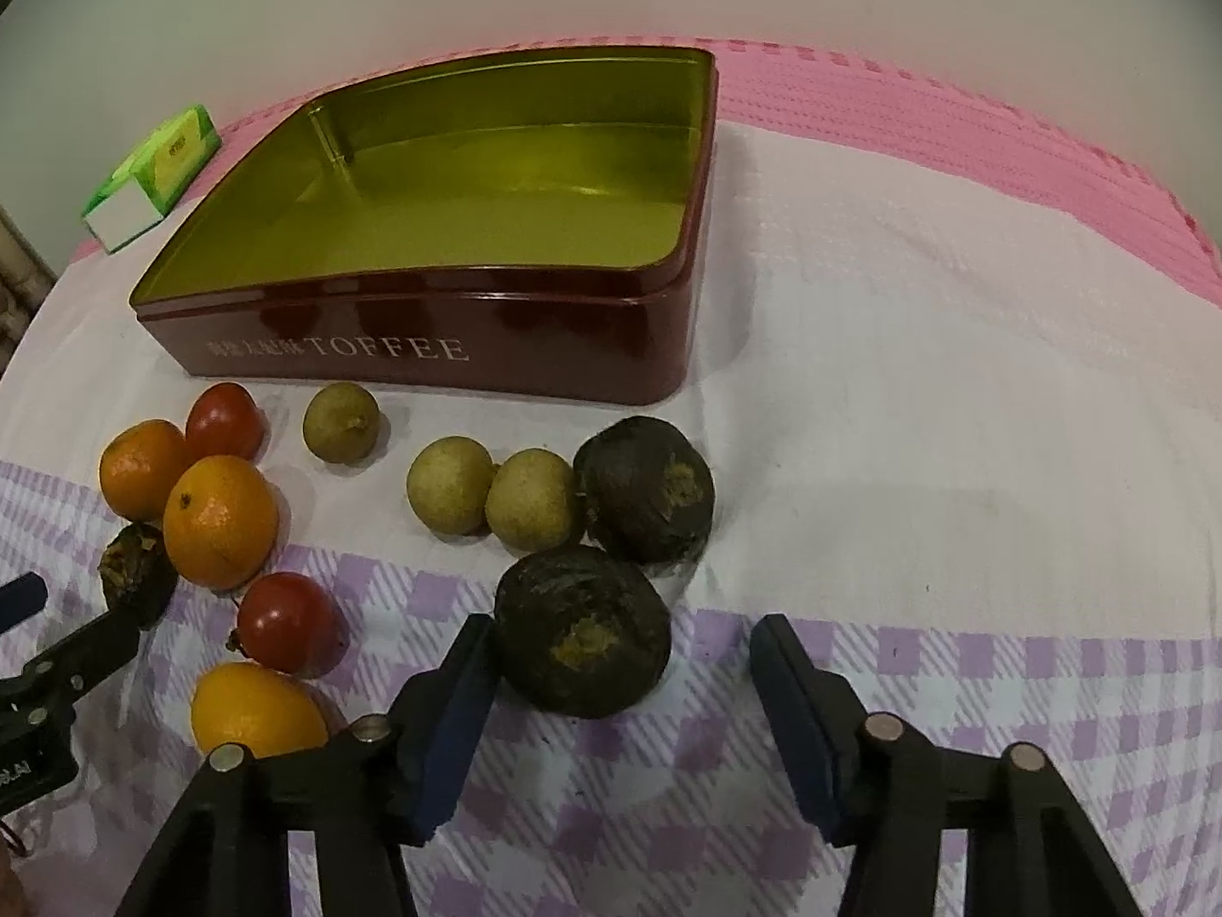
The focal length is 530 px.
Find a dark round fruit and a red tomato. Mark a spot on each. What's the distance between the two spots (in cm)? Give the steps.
Dark round fruit: at (583, 626), depth ≈ 10.8 cm
Red tomato: at (224, 418), depth ≈ 14.0 cm
Offset in the image plane ≈ 13.8 cm
Depth offset = 14.0 - 10.8 = 3.2 cm
Straight-line distance = √(offset in the image plane² + depth offset²) = √(13.8² + 3.2²) = 14.2 cm
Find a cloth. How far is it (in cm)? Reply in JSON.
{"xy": [985, 422], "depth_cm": 14.7}
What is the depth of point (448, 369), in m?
0.158
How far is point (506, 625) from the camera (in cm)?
11.2
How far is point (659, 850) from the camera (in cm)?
10.3
